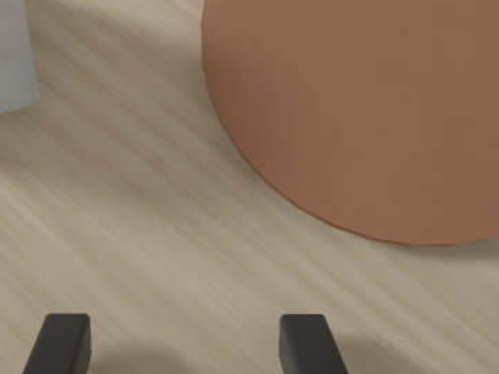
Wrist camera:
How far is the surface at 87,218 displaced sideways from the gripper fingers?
Left 2.1 centimeters

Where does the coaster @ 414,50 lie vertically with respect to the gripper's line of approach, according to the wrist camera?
Up 5.3 centimeters

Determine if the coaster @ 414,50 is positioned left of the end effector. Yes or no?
No

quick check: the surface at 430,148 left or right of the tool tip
Right

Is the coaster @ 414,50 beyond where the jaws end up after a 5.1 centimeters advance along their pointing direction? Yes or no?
No

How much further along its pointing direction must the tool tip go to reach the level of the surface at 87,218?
1.6 centimeters

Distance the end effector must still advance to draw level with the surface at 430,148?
1.6 centimeters

